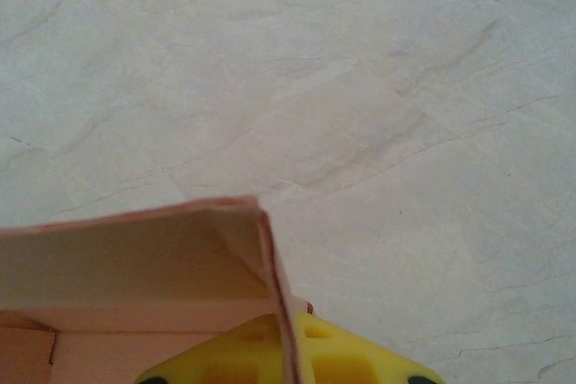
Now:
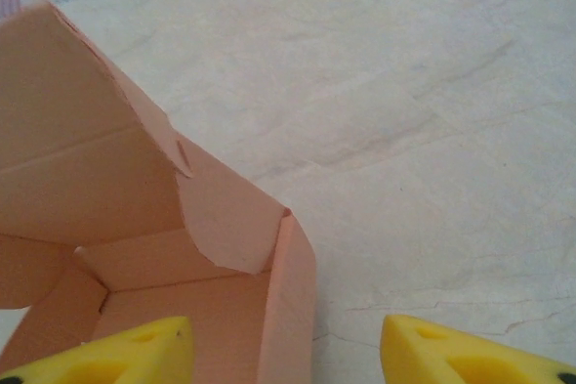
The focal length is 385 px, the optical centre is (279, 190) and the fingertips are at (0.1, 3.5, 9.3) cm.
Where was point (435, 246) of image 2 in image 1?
[449, 281]
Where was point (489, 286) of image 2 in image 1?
[513, 325]
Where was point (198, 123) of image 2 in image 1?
[138, 136]
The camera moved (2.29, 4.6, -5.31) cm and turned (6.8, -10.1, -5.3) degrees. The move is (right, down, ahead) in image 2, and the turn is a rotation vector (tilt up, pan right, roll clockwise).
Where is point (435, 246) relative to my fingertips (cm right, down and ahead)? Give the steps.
In image 1: (449, 281)
Lens distortion: small
With the camera's turn undone = (449, 281) rotated by (-6.8, 10.1, 5.3) degrees = (534, 365)
Disparity in y = 365 - 246 = 119 px
Pixels from centre = 365 - 190 = 175 px
Depth = (focal length * move down - pixels from centre * move ahead) / disparity = (385 * 4.6 - 175 * (-5.31)) / 119 = (1771 - (-929.25)) / 119 = 2700.25 / 119 = 22.7 cm
Right of the camera = (x - centre x) * depth / focal length = (435 - 279) * 22.7 / 385 = 9.2 cm
Down from the camera = (y - centre y) * depth / focal length = (246 - 190) * 22.7 / 385 = 3.3 cm
Offset = (right, down, depth) - fingertips = (9.2, 3.3, 22.7) - (0.1, 3.5, 9.3) = (9.1, -0.2, 13.4) cm
Would the fingertips close on that exact spot? no
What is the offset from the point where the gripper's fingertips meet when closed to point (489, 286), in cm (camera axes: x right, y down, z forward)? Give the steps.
In image 1: (513, 325)
Lens distortion: small
With the camera's turn undone = (513, 325) rotated by (-6.8, 10.1, 5.3) degrees = (617, 432)
Disparity in y = 432 - 286 = 146 px
Pixels from centre = 432 - 190 = 242 px
Depth = (focal length * move down - pixels from centre * move ahead) / disparity = (385 * 4.6 - 242 * (-5.31)) / 146 = (1771 - (-1285.02)) / 146 = 3056.02 / 146 = 20.9 cm
Right of the camera: about 11.5 cm
Down from the camera: about 5.3 cm
Offset = (right, down, depth) - fingertips = (11.5, 5.3, 20.9) - (0.1, 3.5, 9.3) = (11.4, 1.8, 11.6) cm
Would the fingertips close on that exact spot? no
